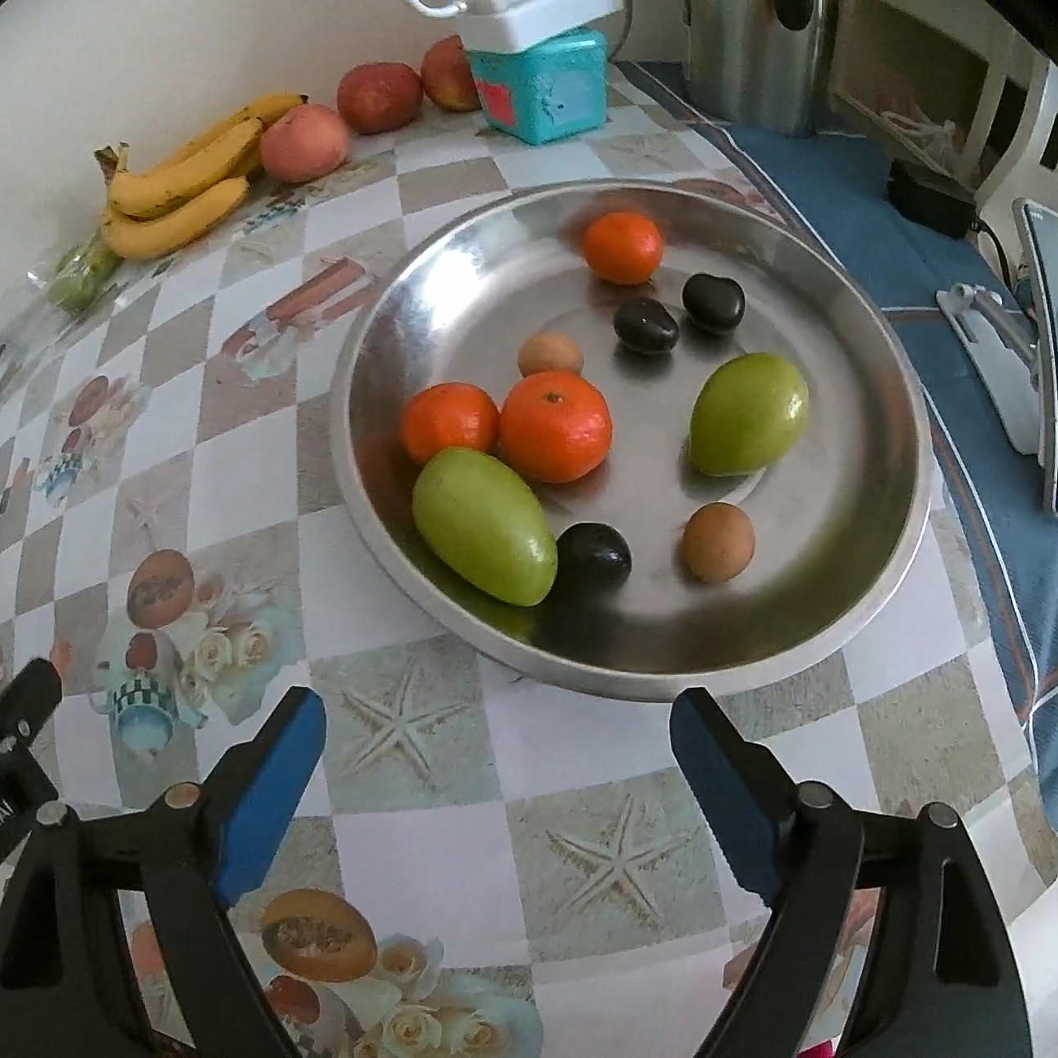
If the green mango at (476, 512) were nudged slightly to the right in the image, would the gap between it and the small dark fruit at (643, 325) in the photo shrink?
yes
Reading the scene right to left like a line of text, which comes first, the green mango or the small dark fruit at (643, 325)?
the small dark fruit
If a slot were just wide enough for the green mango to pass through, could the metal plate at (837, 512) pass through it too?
no
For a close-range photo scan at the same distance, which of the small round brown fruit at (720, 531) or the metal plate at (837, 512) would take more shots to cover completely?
the metal plate
